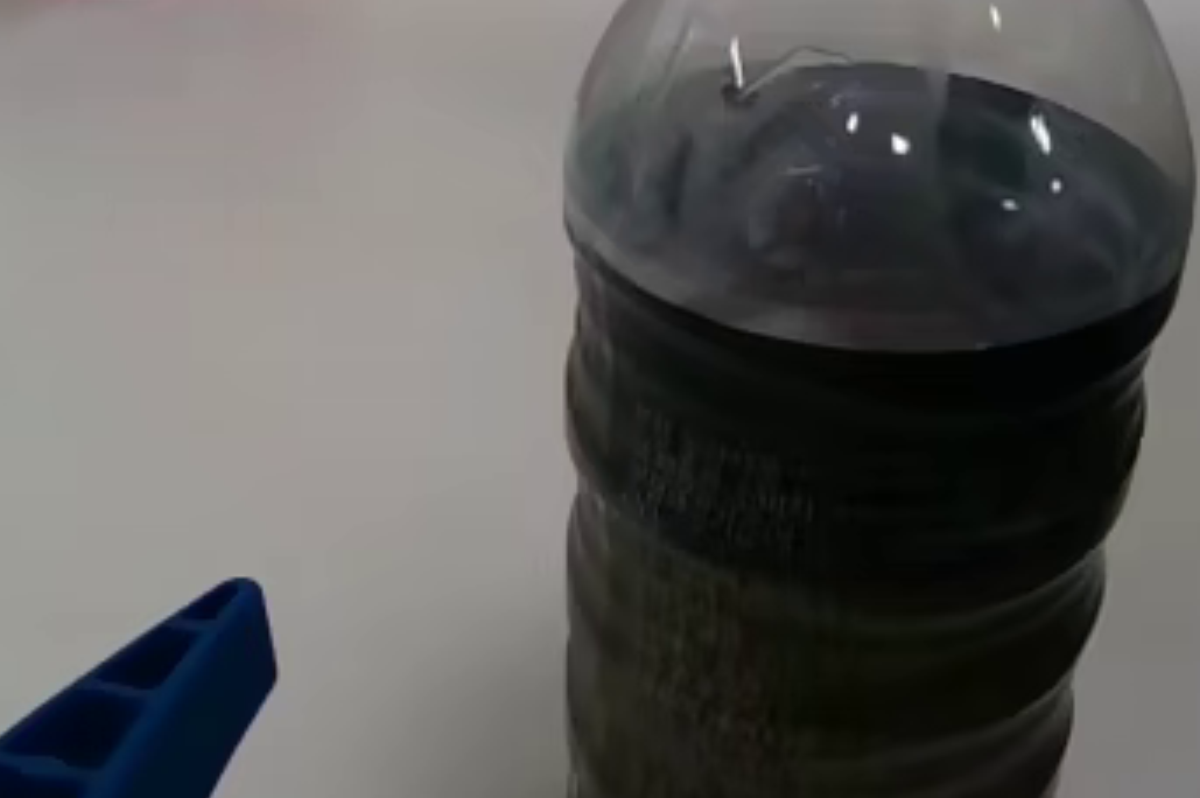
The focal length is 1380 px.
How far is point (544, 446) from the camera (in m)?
0.291
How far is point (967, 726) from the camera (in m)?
0.154
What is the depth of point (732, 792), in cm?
15.8
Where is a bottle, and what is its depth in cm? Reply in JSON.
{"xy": [876, 232], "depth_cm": 12.3}
